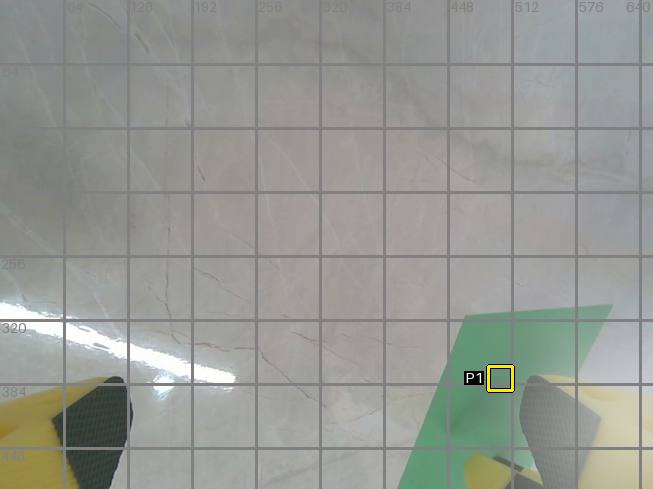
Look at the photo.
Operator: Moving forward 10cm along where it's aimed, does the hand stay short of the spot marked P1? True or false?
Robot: True
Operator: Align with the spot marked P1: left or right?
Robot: right
